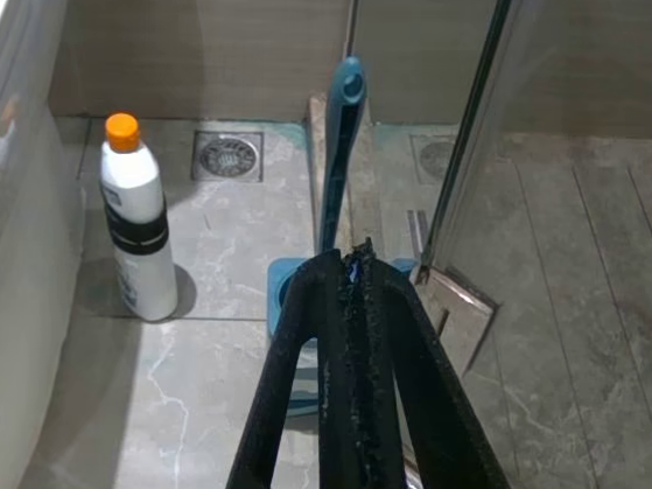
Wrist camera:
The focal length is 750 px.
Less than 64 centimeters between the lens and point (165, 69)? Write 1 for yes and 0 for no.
0
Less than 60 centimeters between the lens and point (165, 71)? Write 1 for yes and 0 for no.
0
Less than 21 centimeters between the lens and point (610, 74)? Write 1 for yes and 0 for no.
0
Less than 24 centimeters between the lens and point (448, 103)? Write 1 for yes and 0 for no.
0
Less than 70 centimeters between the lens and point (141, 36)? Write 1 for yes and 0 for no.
0
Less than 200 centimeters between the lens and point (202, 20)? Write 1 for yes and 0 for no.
1
